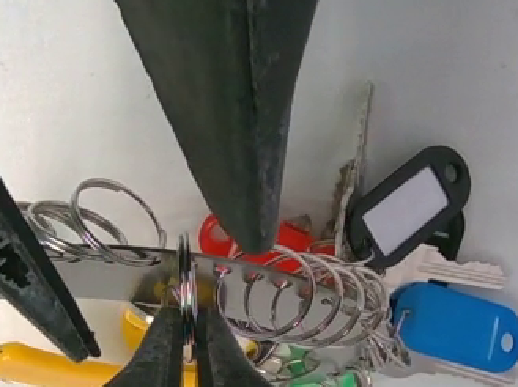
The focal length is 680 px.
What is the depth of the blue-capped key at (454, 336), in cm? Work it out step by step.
Real size ≈ 2.1 cm
Opposite edges: (447, 361), (466, 295)
Size in the image = √((466 - 447)² + (361 - 295)²) = 69 px
Distance = focal length × real size / size in the image = 680 × 2.1 / 69 = 20.7 cm
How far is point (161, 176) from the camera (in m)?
0.209
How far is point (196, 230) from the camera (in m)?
0.214
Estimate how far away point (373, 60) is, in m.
0.200
